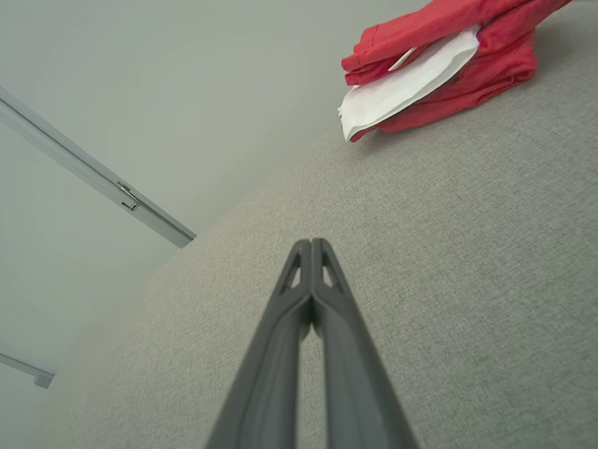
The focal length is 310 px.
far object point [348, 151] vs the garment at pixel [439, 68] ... point [348, 151]
